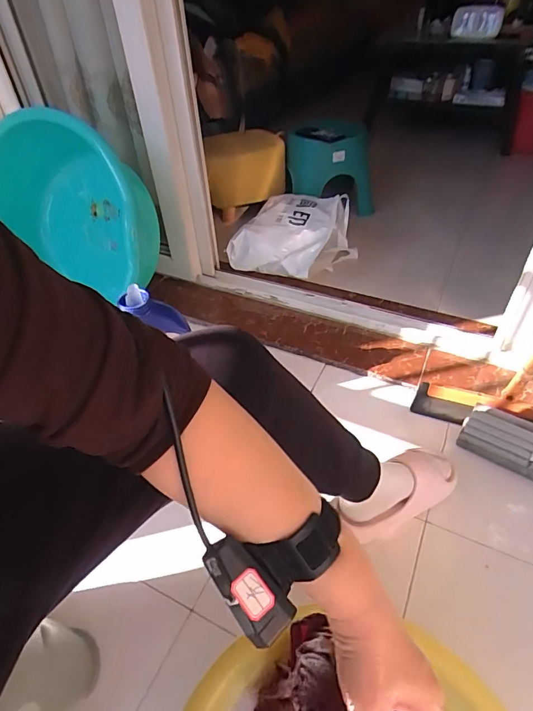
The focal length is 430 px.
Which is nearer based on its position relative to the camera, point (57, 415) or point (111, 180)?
point (57, 415)

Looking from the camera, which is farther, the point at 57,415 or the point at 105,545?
the point at 105,545

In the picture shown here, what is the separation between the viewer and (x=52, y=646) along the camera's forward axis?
1.832ft

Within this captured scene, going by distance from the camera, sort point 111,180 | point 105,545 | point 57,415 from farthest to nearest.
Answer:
1. point 111,180
2. point 105,545
3. point 57,415

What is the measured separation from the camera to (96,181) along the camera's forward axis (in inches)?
40.01

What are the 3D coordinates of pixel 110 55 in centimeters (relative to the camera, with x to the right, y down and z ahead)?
(-38.0, -73.2, 104.4)

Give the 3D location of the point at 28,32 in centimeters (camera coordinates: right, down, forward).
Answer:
(-57.7, -78.3, 103.6)

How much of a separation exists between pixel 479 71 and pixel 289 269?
1.32 m

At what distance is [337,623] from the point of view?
0.30 m

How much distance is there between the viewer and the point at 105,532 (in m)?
0.43

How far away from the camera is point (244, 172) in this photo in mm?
1390

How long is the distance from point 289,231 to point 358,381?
0.47m

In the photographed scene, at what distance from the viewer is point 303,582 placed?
0.983 feet

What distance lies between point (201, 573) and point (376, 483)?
0.33 metres

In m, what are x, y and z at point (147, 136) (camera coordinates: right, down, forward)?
(-0.294, -0.540, 1.052)

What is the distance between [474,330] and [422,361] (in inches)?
6.19

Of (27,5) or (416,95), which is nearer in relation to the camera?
(27,5)

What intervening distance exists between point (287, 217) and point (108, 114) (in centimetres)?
56.0

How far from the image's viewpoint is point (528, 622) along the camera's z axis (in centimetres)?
64.8

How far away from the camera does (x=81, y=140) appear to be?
2.980 feet

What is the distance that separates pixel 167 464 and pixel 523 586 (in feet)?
2.23

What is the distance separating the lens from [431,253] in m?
1.34

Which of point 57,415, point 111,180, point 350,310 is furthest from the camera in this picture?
point 350,310
